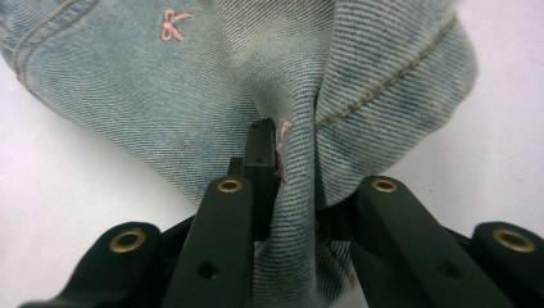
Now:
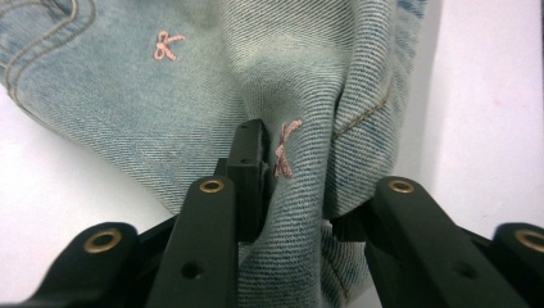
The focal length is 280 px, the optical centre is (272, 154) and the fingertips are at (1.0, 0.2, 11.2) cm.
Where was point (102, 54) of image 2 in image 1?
[110, 37]
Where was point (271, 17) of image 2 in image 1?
out of view
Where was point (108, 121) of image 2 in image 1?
[120, 108]
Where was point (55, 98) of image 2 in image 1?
[65, 83]
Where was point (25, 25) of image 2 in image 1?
[29, 6]
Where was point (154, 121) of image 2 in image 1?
[166, 108]
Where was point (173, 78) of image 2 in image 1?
[183, 61]
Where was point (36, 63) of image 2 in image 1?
[43, 46]
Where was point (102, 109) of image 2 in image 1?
[112, 95]
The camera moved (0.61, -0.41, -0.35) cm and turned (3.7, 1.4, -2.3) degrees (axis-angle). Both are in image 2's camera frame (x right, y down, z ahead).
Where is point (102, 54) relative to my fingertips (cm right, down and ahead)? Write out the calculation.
Match in image 1: (110, 37)
Lens distortion: small, but the parallax is too slight for a reliable depth
Estimated depth ≈ 14.2 cm
Right of the camera = (x − centre x) × depth / focal length = (102 − 272) × 14.2 / 280 = -8.6 cm
Down from the camera = (y − centre y) × depth / focal length = (54 − 154) × 14.2 / 280 = -5.1 cm
Offset = (right, down, depth) − fingertips = (-8.6, -5.1, 14.2) − (1.0, 0.2, 11.2) = (-9.6, -5.3, 3.0) cm
If I closed now, would that point be between the fingertips? no
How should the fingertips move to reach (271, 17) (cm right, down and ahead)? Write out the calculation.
Match in image 1: out of view, so can't triangulate
Estimated depth ≈ 10.9 cm
Right of the camera = (x − centre x) × depth / focal length = (271 − 272) × 10.9 / 280 = 0.0 cm
Down from the camera = (y − centre y) × depth / focal length = (17 − 154) × 10.9 / 280 = -5.3 cm
Offset = (right, down, depth) − fingertips = (0.0, -5.3, 10.9) − (1.0, 0.2, 11.2) = (-1.0, -5.5, -0.3) cm
If I closed now, would that point be between the fingertips? no
